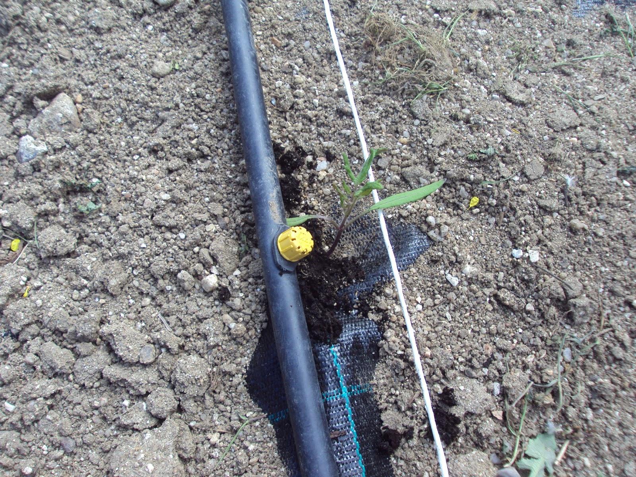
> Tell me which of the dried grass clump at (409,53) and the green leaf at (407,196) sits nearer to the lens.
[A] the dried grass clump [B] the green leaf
[B]
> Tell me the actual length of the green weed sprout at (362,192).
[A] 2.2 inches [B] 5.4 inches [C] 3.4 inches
[C]
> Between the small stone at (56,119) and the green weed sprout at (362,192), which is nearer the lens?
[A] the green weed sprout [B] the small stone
[A]
